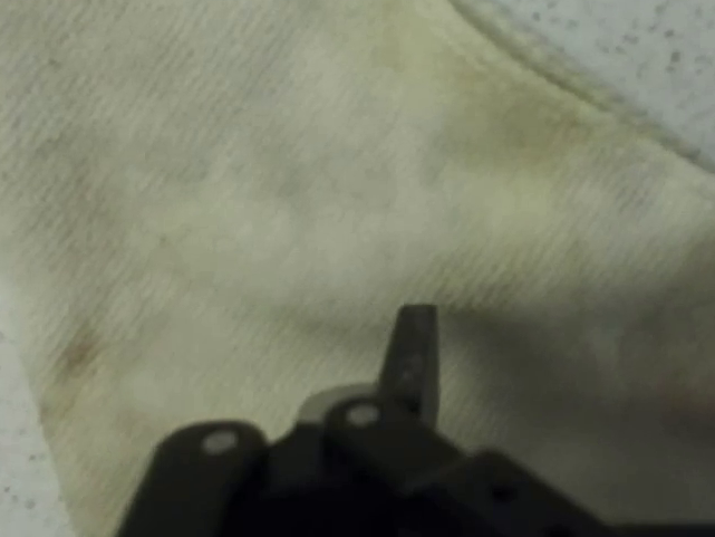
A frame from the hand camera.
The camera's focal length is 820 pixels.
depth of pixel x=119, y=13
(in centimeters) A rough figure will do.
17 centimeters
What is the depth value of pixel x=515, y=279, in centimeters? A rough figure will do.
17 centimeters
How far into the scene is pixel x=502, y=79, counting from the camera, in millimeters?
162 millimeters
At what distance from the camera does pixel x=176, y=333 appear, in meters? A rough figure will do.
0.19 meters
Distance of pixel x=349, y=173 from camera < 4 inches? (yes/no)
no
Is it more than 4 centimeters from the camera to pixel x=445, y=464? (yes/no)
yes
